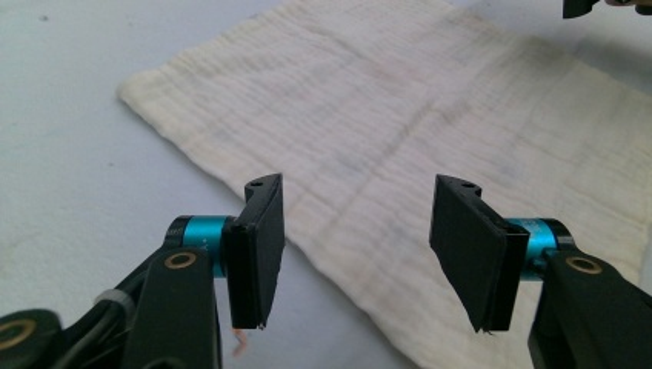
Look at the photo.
- Please identify which of the spot at (106, 129) and the spot at (257, 229) is nearest the camera. Answer in JSON.
- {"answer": "spot at (257, 229)"}
- Say the depth of the spot at (565, 65). Use cm. Answer in JSON.
- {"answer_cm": 28.2}
- Need depth of the spot at (182, 28) from the camera. Use cm. Answer in JSON.
- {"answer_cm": 25.2}
- So how far away from us is the spot at (558, 46) in this picture? Use cm. Answer in JSON.
- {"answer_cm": 30.0}
- How far is the spot at (294, 183) from me, looking through this camera? Use cm. Answer in JSON.
- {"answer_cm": 17.7}
- If I drew a straight line from the spot at (529, 113) to the spot at (257, 229), how long would it be? Use cm. Answer in JSON.
- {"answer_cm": 23.7}
